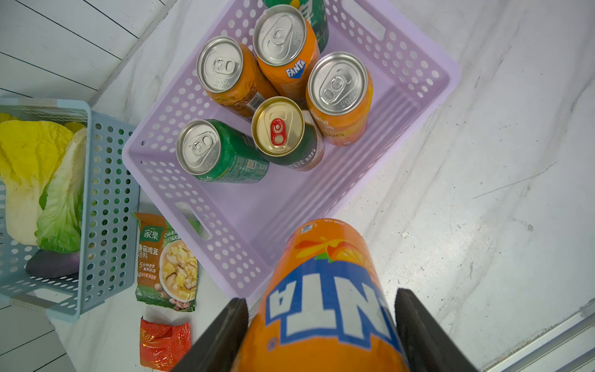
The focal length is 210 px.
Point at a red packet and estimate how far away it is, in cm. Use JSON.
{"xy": [166, 341], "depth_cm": 34.4}
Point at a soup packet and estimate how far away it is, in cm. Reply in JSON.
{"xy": [168, 264], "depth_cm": 35.0}
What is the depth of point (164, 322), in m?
0.36
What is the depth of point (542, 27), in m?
0.25
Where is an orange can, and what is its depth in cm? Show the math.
Location: (339, 92)
Opposite edges: (306, 92), (370, 104)
Apparent size = √((370 − 306)² + (104 − 92)²) = 65 px
Real size ≈ 6.0 cm
Depth = focal length × real size ÷ apparent size = 210 × 6.0 ÷ 65 = 19.4 cm
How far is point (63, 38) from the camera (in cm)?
31.7
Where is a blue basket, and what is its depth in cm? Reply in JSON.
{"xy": [108, 243], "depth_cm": 32.6}
